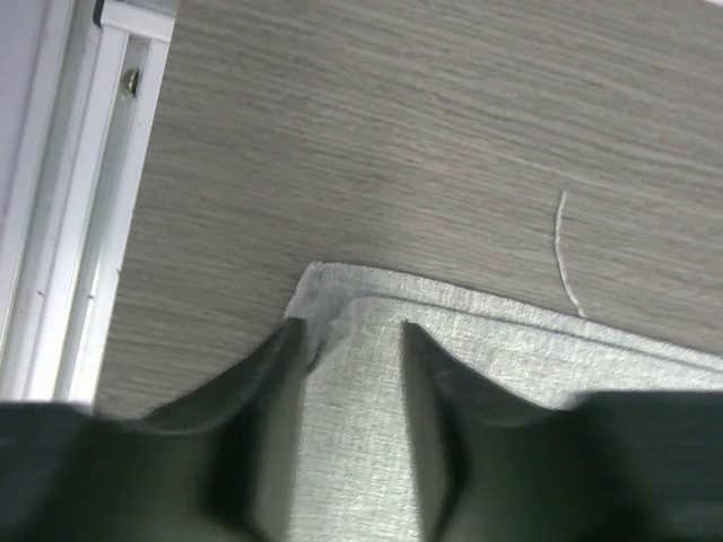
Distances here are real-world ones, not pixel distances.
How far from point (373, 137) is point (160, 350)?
0.114 metres

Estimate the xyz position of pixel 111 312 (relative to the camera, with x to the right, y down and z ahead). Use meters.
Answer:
(-0.095, 0.015, 0.166)

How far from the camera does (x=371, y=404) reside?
0.176 meters

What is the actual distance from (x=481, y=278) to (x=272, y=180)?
8.9cm

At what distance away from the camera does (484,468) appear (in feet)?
0.171

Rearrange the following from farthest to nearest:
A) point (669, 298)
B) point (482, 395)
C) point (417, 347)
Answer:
1. point (669, 298)
2. point (417, 347)
3. point (482, 395)

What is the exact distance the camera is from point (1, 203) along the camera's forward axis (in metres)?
0.167

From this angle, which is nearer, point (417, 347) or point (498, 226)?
point (417, 347)

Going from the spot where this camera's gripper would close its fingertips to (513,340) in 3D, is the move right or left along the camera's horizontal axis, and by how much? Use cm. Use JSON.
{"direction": "right", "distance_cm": 6.4}

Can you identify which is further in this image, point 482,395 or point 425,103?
point 425,103

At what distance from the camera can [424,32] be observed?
0.543ft

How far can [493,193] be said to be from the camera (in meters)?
0.173

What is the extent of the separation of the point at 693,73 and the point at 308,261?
171 mm

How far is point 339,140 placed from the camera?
16.6 cm

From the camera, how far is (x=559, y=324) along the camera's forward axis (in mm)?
180

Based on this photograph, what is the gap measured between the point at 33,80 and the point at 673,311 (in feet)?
0.890

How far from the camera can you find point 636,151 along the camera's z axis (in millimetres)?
177

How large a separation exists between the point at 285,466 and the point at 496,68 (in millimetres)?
157

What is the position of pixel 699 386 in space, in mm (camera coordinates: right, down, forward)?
(145, 49, 189)

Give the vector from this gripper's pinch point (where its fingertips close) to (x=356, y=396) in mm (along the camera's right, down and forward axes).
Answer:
(1, 31, 26)

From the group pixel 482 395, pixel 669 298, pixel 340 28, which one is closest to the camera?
pixel 482 395

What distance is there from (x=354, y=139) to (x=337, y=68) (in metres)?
0.027

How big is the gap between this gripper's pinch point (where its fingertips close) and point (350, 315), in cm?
2.3

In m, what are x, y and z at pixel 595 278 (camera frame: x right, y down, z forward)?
(0.095, 0.002, 0.180)

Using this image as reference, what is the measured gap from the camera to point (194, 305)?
0.548ft

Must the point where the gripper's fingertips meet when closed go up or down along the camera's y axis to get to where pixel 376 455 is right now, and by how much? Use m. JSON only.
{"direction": "down", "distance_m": 0.055}

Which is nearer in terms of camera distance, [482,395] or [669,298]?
[482,395]
